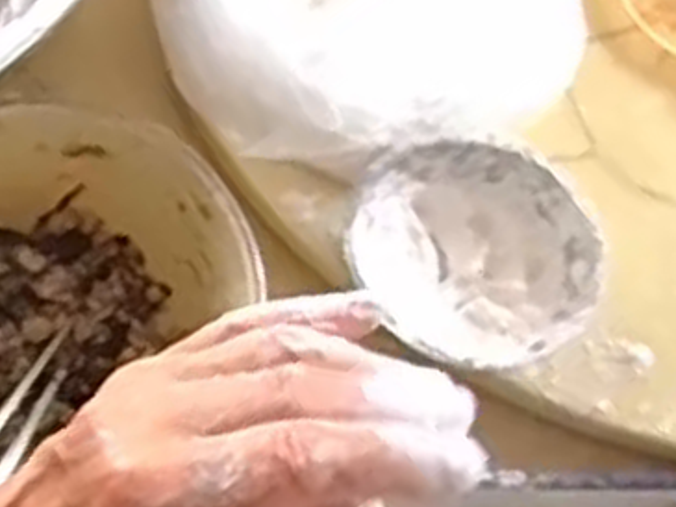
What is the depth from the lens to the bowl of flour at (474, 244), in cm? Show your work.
Edges: (345, 253), (604, 253)
Real size parallel to the image plane ≈ 12.6 cm
Size in the image = 604 - 345 = 259 px
Focal length ≈ 1410 px
Depth = focal length · real size / size in the image = 1410 · 12.6 / 259 = 68.6 cm
